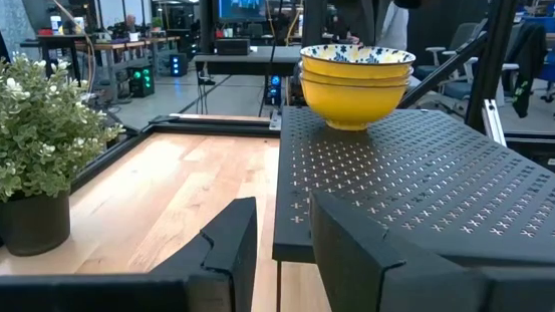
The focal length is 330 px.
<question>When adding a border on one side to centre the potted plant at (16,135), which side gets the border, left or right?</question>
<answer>Left.</answer>
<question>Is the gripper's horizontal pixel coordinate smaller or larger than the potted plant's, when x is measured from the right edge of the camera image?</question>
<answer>Smaller.</answer>
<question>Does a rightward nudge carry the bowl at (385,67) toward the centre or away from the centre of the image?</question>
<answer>Away from the centre.</answer>
